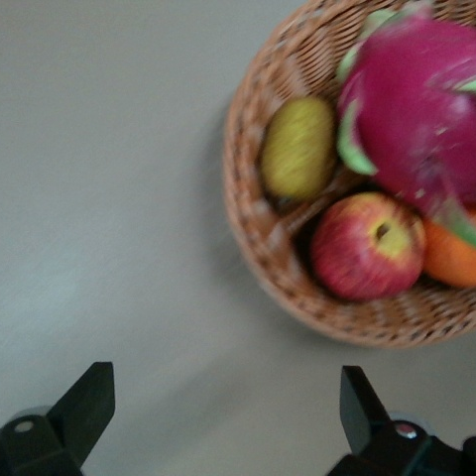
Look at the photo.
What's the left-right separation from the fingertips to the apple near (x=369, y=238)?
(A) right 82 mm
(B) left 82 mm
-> (A) right 82 mm
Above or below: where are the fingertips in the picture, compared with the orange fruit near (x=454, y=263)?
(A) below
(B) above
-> (A) below
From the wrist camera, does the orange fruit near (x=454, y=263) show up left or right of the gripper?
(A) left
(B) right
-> (B) right
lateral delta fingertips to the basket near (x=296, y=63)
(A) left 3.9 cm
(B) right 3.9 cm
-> (B) right 3.9 cm
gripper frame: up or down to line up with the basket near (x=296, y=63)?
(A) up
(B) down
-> (A) up
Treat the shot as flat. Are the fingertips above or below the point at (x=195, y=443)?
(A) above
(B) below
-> (A) above
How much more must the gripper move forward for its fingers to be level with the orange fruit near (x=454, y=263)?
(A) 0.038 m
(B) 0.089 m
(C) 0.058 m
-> (B) 0.089 m
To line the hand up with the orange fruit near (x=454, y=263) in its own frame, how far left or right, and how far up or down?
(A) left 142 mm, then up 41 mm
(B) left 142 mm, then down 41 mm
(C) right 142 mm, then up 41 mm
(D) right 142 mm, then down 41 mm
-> (C) right 142 mm, then up 41 mm
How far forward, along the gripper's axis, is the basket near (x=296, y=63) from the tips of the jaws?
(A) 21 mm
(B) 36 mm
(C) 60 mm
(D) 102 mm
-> (D) 102 mm
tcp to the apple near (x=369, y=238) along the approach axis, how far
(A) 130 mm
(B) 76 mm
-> (B) 76 mm
